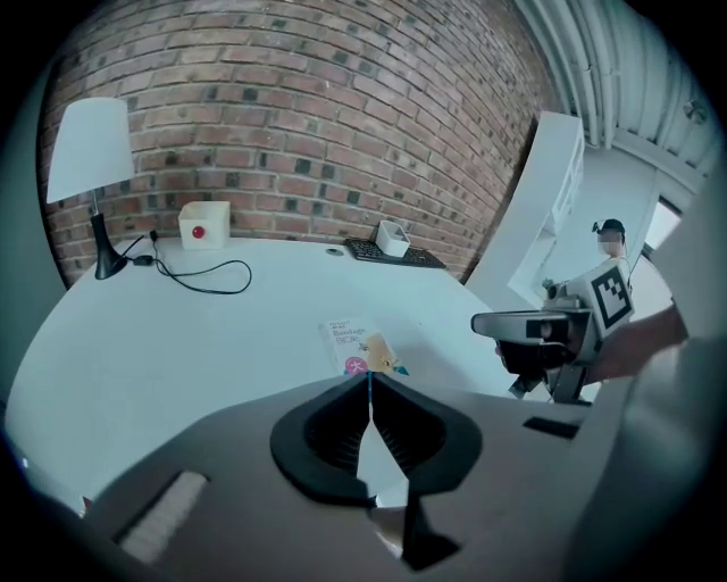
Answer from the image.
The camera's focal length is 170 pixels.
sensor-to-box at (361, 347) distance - 24cm
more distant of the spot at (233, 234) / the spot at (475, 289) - the spot at (475, 289)
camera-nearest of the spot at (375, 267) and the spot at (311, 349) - the spot at (311, 349)
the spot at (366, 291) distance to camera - 40cm
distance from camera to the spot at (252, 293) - 29cm
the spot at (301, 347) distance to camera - 23cm
